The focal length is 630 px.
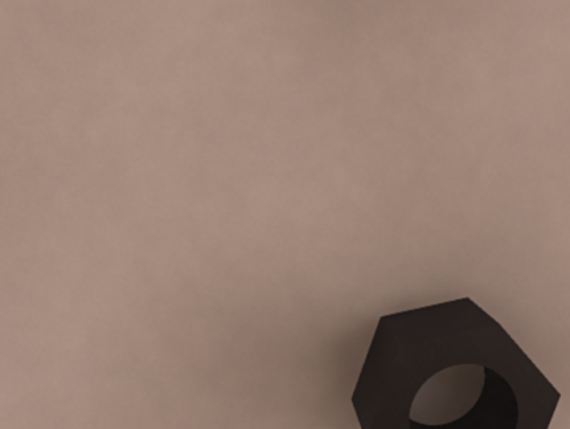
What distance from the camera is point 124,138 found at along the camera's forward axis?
14.5 centimetres

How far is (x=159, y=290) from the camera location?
15.1 cm

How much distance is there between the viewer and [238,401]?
0.156m

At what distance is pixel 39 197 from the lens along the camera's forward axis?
146mm

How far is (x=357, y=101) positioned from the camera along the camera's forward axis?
146 millimetres

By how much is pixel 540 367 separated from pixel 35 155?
0.436 feet

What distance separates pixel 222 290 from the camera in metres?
0.152

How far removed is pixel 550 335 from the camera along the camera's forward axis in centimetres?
15.8

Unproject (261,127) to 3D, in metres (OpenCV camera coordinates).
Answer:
(-0.006, -0.020, 0.146)

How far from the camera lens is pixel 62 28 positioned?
14.0 centimetres

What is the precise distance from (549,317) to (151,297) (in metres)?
0.098

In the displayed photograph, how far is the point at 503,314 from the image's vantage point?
156 mm

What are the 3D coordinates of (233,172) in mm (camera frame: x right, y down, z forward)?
(-12, -10, 147)

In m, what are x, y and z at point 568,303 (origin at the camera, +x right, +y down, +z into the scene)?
(0.071, 0.022, 0.157)
